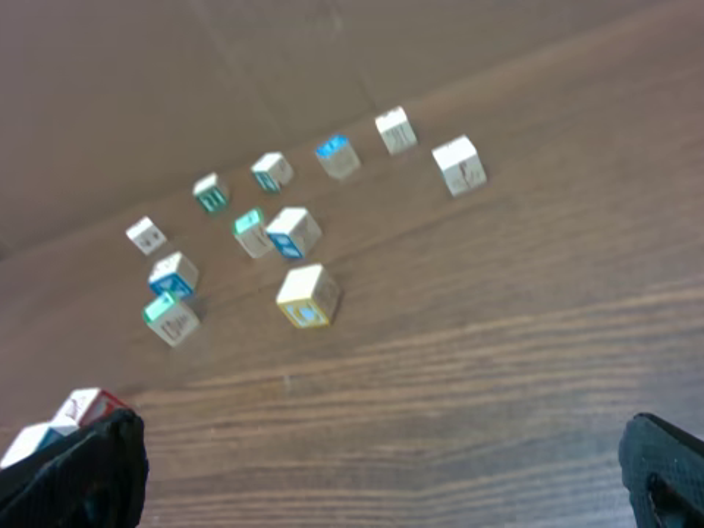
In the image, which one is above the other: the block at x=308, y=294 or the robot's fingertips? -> The block at x=308, y=294
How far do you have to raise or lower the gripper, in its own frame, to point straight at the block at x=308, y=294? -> 81 millimetres down
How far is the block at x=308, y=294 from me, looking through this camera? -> Approximately 319 millimetres
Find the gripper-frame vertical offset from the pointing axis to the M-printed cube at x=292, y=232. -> 71 millimetres down
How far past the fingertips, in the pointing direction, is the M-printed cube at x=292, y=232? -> Approximately 300 millimetres
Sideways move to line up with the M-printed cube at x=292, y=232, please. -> 87 millimetres to the left
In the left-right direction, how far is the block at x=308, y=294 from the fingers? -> 59 millimetres to the left
